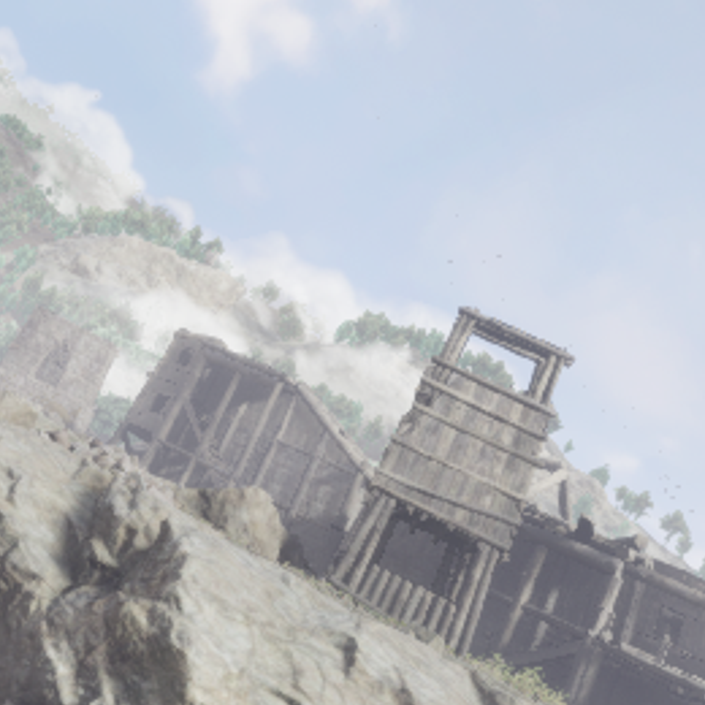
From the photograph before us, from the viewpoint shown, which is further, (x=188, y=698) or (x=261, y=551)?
(x=261, y=551)

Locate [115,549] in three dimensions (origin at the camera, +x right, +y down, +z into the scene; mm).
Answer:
(-4119, 3357, 14790)

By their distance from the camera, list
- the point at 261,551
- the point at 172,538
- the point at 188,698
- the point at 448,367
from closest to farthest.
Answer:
the point at 188,698 → the point at 172,538 → the point at 261,551 → the point at 448,367

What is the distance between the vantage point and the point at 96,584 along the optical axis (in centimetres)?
1455

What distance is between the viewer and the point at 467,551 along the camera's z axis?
78.2ft

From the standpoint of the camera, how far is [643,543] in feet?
93.9

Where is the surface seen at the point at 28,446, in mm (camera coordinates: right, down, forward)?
(-6477, 1863, 16822)

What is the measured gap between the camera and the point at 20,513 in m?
15.1

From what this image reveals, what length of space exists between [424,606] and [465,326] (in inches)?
292

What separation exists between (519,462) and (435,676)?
850 cm

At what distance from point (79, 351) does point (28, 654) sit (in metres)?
44.0

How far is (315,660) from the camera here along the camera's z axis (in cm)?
1414

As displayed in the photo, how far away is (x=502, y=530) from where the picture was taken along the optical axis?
2245 cm

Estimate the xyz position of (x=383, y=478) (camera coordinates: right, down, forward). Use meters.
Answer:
(0.68, 3.21, 22.76)

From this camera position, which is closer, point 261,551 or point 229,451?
point 261,551

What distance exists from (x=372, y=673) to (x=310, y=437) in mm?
29516

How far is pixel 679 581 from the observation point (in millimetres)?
28307

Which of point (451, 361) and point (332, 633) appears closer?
point (332, 633)

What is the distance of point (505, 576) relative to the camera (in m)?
30.5

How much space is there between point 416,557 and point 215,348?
1707cm

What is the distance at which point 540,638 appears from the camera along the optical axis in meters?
29.0

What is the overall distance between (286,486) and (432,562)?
1280cm

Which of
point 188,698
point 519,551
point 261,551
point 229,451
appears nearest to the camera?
point 188,698
